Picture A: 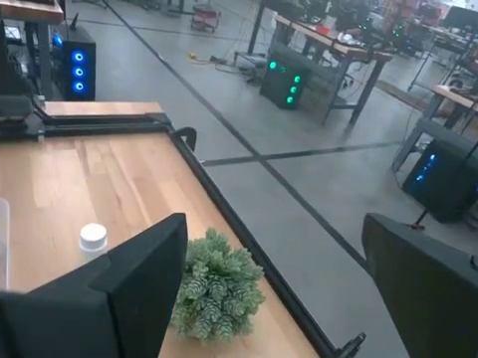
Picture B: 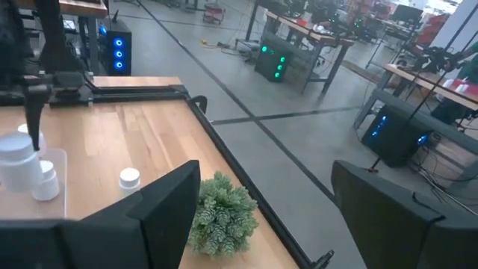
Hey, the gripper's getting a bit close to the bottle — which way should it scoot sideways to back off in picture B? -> Right.
